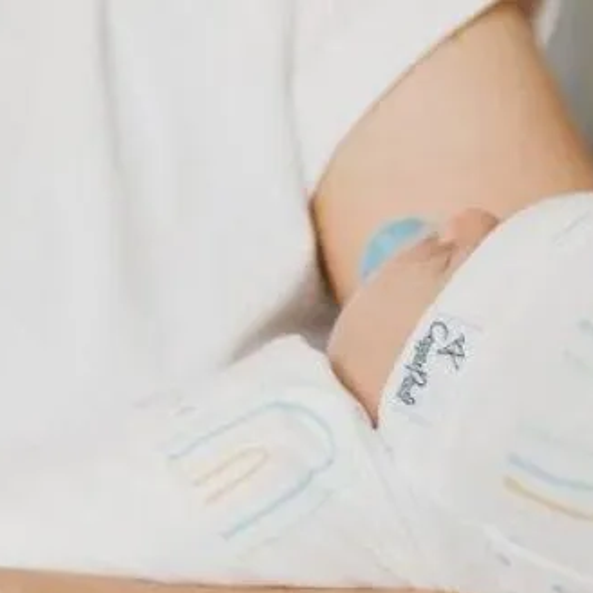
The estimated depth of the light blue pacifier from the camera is 94.4 cm.
